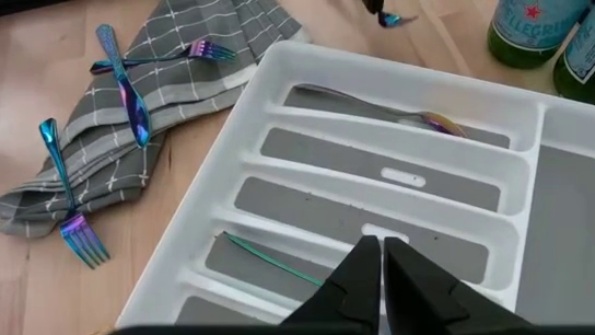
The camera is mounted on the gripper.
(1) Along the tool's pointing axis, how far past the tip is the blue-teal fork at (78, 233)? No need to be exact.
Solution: Approximately 20 centimetres.
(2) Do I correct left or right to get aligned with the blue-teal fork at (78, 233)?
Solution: Left.
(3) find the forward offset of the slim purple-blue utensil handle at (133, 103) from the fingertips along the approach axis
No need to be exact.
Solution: Approximately 28 centimetres.
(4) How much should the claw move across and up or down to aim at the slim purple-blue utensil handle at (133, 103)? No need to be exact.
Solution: Left: 23 centimetres / up: 2 centimetres.
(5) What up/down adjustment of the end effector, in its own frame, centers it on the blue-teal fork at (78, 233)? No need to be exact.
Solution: Down: 9 centimetres.
